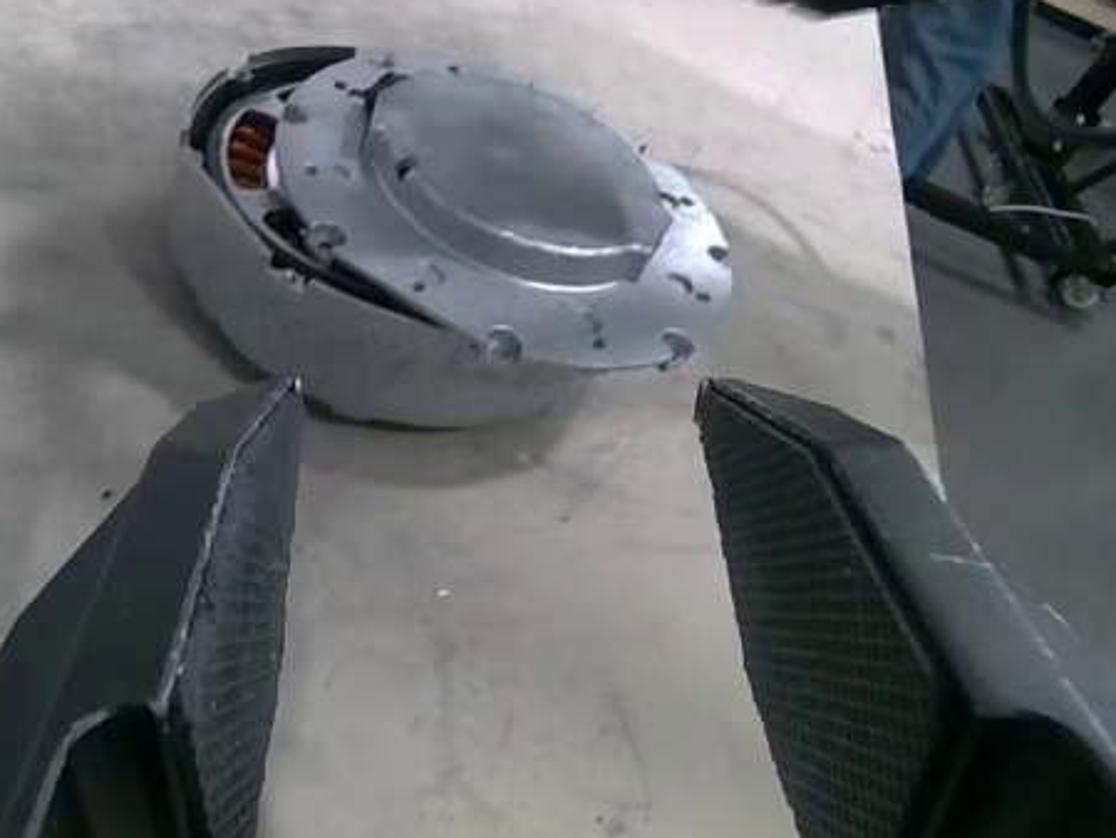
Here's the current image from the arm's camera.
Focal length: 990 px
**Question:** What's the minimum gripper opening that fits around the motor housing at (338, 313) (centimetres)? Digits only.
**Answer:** 10.0

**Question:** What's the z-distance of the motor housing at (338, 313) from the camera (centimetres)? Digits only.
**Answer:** 15.0

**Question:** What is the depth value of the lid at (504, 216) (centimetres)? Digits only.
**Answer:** 16.1

